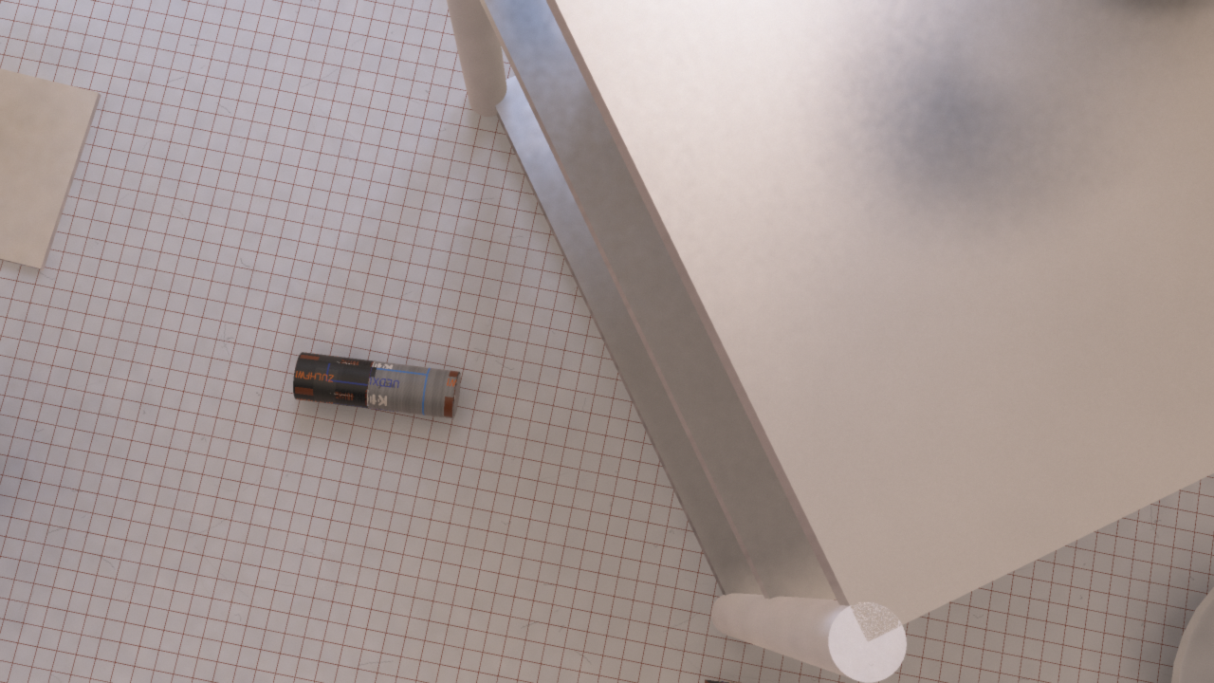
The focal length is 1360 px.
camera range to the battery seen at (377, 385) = 584 mm
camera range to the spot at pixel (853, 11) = 345 mm
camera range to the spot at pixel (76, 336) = 606 mm
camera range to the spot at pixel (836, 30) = 344 mm
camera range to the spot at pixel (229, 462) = 598 mm
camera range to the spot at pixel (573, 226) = 607 mm
